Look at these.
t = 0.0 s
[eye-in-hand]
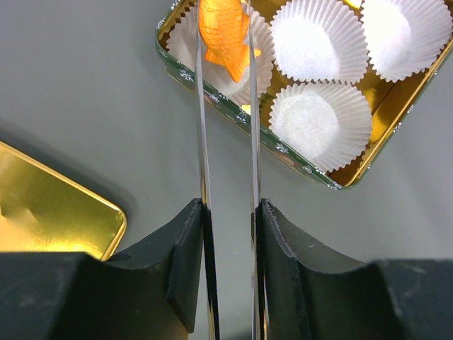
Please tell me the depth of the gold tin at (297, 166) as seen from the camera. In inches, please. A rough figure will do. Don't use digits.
eight inches
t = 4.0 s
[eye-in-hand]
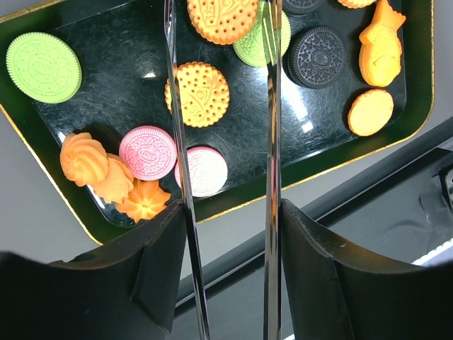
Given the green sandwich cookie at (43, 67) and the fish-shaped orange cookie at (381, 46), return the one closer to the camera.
the green sandwich cookie
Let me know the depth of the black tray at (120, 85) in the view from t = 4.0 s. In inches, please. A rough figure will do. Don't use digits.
eight inches
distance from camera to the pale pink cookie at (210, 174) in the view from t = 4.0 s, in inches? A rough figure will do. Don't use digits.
nine inches
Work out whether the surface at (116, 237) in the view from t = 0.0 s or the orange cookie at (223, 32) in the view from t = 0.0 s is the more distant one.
the surface at (116, 237) in the view from t = 0.0 s
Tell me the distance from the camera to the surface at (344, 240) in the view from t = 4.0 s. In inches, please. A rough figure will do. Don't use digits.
four inches
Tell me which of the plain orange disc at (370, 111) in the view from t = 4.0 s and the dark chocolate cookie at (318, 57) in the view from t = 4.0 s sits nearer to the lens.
the dark chocolate cookie
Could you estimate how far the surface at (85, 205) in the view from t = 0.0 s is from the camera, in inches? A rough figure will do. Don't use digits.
nine inches
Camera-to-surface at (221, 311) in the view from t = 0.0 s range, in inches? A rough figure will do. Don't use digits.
nine inches
